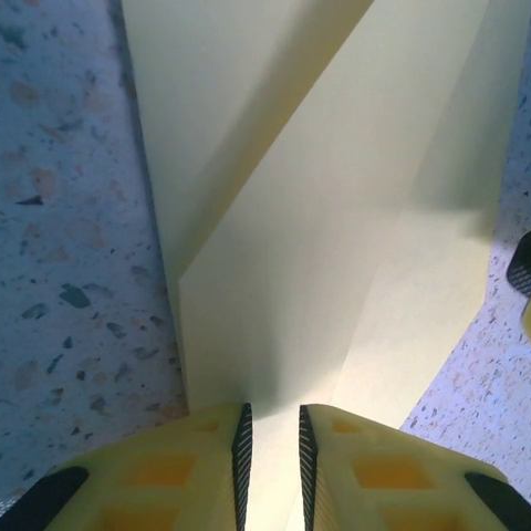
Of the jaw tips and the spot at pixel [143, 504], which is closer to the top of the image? the jaw tips
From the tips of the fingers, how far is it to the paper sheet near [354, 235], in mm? 44 mm
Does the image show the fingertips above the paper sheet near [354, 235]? no
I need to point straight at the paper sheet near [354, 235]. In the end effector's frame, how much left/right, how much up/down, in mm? 17 mm to the right, then 36 mm up
